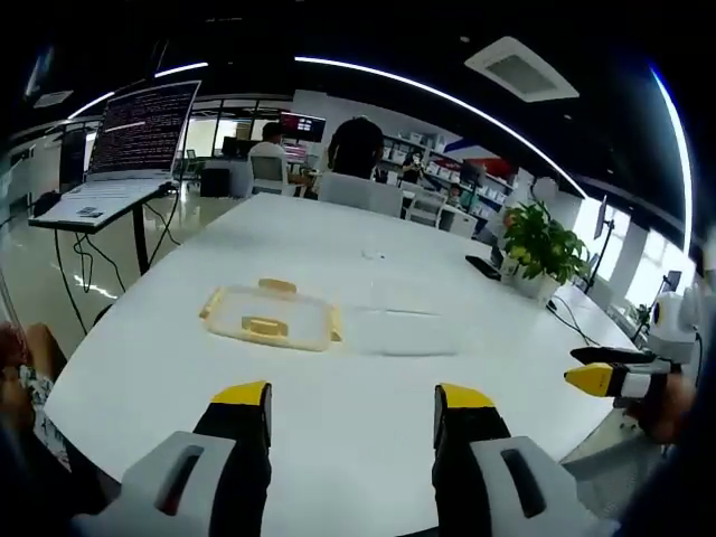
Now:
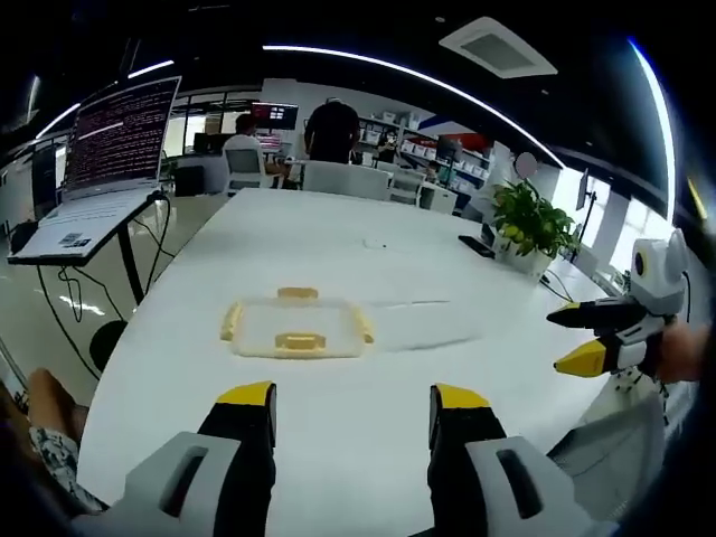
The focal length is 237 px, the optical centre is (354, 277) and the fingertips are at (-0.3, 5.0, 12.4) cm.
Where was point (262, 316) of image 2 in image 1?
[240, 303]
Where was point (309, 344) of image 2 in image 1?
[272, 329]
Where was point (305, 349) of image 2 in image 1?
[269, 335]
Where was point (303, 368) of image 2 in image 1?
[269, 354]
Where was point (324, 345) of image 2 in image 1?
[287, 333]
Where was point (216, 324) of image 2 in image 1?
[198, 304]
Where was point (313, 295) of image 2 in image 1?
[292, 290]
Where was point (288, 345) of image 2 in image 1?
[252, 328]
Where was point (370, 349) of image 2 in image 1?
[338, 347]
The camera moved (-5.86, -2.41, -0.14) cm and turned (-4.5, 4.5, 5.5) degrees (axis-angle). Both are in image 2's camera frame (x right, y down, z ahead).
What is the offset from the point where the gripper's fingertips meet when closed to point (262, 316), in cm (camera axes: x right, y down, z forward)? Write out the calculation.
In image 1: (240, 303)
Lens distortion: too large to triangulate
Depth ≈ 31.3 cm
Right of the camera ≈ -12.8 cm
Down from the camera ≈ 5.6 cm
From the fingertips = (right, down, depth) − fingertips = (-12.8, 5.6, 31.3) − (-0.3, 5.0, 12.4) = (-12.5, 0.6, 18.9) cm
If I closed now, would that point be between the fingertips? no
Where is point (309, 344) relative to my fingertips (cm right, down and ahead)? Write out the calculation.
In image 1: (272, 329)
Lens distortion: small
Without the rotation = (272, 329) rotated by (4.5, -4.5, -5.5) degrees = (257, 320)
Parallax in x = 257 − 309 = -52 px
Pixels from centre = 257 − 354 = -97 px
Depth = (focal length × move right − pixels from centre × move ahead) / parallax = (237 × (-5.86) − (-97) × (-0.14)) / (-52) = (-1388.82 − 13.58) / (-52) = -1402.4 / (-52) = 27.0 cm
Right of the camera ≈ -5.3 cm
Down from the camera ≈ 7.9 cm
From the fingertips = (right, down, depth) − fingertips = (-5.3, 7.9, 27.0) − (-0.3, 5.0, 12.4) = (-5.0, 2.9, 14.6) cm
If I closed now, would that point be between the fingertips? no
